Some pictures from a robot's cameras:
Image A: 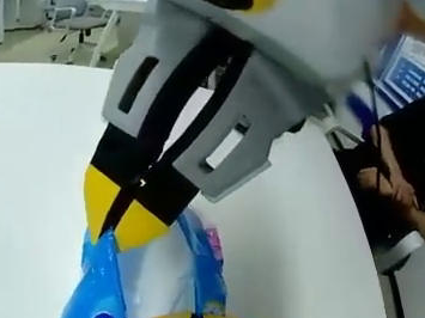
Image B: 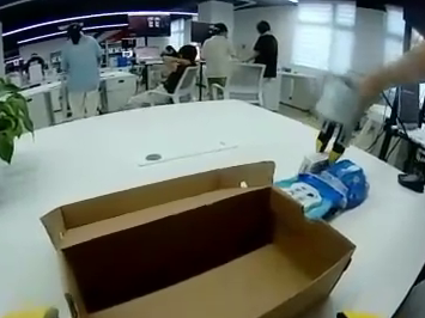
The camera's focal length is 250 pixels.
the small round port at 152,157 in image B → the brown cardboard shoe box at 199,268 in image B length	39 cm.
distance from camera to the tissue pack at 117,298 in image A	10 cm.
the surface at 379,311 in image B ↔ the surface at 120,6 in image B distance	672 cm.
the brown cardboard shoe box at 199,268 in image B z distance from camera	31 cm.
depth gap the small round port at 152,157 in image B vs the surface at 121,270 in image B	38 cm.
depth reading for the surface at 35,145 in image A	24 cm.
